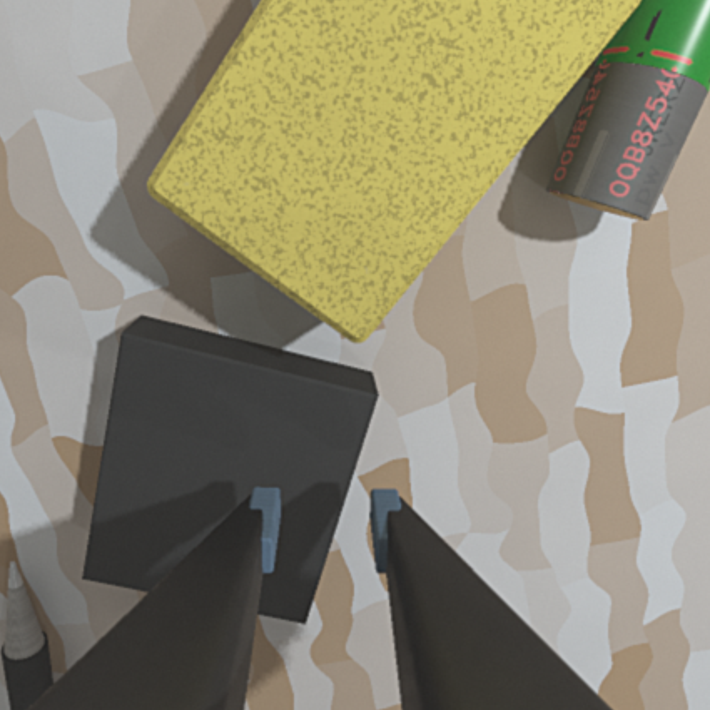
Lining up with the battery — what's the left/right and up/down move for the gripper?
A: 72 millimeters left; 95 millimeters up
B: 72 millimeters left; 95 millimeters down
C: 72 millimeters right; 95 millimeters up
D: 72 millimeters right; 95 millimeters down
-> C
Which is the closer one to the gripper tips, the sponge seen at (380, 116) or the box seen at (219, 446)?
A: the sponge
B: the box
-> B
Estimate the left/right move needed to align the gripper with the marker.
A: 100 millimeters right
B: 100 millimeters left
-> B
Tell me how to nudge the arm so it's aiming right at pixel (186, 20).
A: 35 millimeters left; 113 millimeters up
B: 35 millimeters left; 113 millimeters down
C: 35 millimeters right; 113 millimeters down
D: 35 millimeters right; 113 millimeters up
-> A
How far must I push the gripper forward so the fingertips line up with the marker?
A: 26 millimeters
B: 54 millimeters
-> A
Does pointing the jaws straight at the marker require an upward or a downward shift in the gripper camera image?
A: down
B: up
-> A
